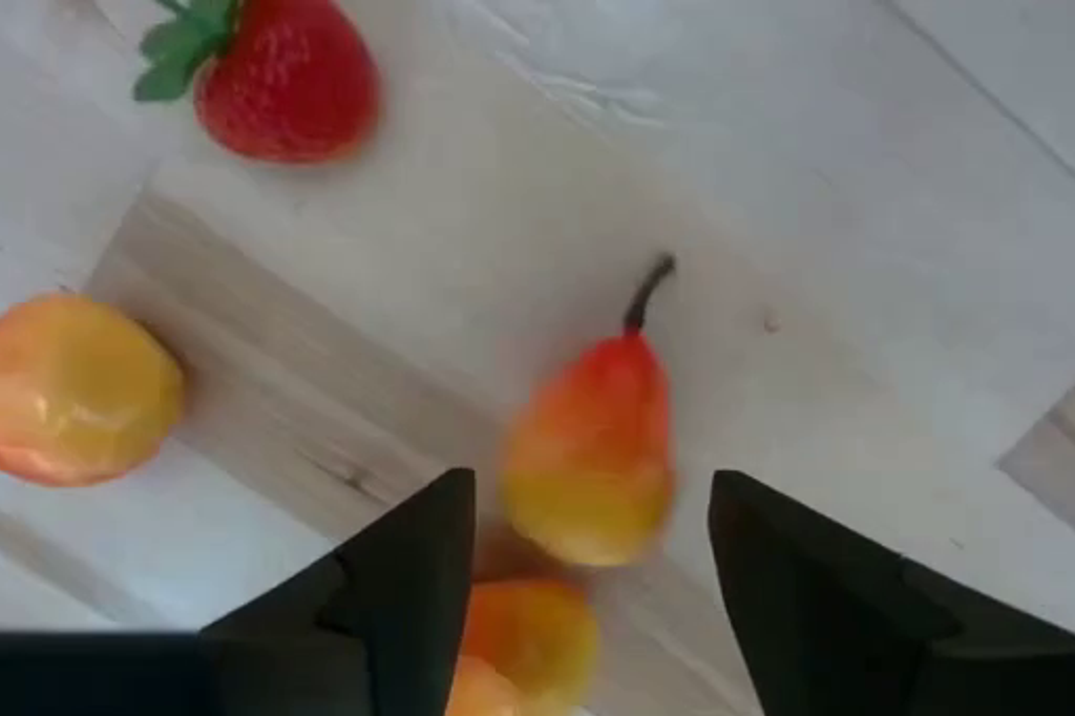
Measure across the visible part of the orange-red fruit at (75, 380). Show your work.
True size ≈ 2.9 cm
Opposite edges: (7, 472), (124, 316)
Apparent size = sqrt((124 - 7)^2 + (472 - 316)^2) = 195 px
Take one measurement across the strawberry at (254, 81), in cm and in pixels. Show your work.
True size ≈ 3.3 cm
Opposite edges: (139, 81), (376, 81)
Apparent size = 376 - 139 = 237 px
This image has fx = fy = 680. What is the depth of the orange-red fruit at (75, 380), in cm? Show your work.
Depth = focal length * true size / apparent size = 680 * 2.9 / 195 = 10.1 cm
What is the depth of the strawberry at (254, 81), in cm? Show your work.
Depth = focal length * true size / apparent size = 680 * 3.3 / 237 = 9.5 cm
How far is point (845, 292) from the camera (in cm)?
11.9
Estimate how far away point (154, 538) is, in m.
0.13
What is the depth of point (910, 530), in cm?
13.1
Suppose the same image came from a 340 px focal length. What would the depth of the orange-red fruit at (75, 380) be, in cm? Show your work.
Depth = focal length * true size / apparent size = 340 * 2.9 / 195 = 5.1 cm
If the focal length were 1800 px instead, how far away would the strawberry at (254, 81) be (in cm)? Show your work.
Depth = focal length * true size / apparent size = 1800 * 3.3 / 237 = 25.1 cm
